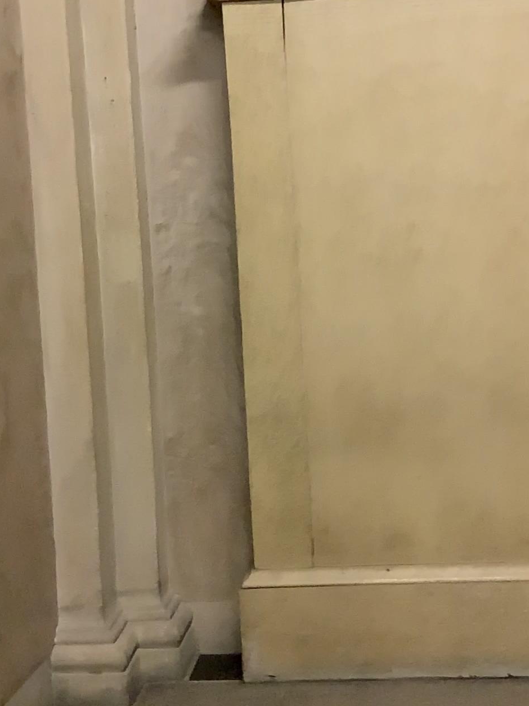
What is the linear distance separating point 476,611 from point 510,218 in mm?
1447

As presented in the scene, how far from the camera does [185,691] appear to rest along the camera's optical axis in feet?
10.9

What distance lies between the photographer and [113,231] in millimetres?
3473

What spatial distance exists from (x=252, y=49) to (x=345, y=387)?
1305mm

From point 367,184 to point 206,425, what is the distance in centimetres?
117

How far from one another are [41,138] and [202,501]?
1.55 m

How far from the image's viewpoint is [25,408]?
122 inches

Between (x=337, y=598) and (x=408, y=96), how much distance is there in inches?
73.9

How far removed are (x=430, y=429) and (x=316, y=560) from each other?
658 mm

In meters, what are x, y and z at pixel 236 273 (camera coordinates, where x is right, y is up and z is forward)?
(-0.11, 0.30, 3.38)

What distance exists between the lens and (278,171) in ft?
10.9

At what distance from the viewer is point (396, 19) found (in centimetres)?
325

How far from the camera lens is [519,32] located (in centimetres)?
321

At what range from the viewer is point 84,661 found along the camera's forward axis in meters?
3.32

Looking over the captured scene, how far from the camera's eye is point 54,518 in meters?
3.34

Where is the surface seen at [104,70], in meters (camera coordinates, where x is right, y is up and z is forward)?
(-0.61, 1.08, 3.43)

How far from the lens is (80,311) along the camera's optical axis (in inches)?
134

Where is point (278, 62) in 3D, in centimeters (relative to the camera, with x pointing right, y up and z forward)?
(5, 108, 331)
